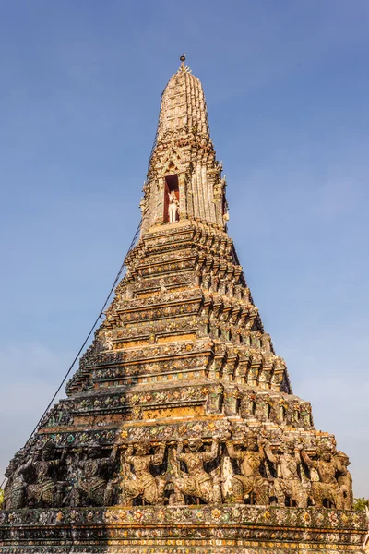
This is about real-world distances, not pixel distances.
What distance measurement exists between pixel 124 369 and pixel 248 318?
480 centimetres

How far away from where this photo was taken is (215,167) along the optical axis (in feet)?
74.5

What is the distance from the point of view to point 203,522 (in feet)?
30.7

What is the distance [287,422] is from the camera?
44.7 ft

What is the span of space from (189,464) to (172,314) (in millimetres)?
5602

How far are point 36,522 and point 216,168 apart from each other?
653 inches

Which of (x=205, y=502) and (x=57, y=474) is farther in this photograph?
(x=57, y=474)

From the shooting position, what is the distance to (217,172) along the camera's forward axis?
22438 millimetres

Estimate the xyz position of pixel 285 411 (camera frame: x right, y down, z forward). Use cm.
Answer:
(288, 382, 1380)

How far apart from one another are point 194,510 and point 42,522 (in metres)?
3.63

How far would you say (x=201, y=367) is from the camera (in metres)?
13.6

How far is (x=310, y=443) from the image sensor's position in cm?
1260

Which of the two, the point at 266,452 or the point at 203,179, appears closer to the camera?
the point at 266,452

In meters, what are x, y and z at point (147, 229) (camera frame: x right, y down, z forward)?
(-1.60, -2.03, 20.70)

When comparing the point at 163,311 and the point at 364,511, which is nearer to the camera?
the point at 364,511

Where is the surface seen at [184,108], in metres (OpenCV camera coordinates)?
(-0.02, -8.60, 24.75)

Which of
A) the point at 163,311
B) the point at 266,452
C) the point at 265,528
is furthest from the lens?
the point at 163,311

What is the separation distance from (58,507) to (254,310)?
887cm

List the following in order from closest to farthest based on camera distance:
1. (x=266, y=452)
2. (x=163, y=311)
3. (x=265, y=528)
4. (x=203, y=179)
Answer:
(x=265, y=528) → (x=266, y=452) → (x=163, y=311) → (x=203, y=179)

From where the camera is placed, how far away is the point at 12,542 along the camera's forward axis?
11.1 m

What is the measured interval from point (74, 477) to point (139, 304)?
237 inches

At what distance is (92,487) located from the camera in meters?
11.2

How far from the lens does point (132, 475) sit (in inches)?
438
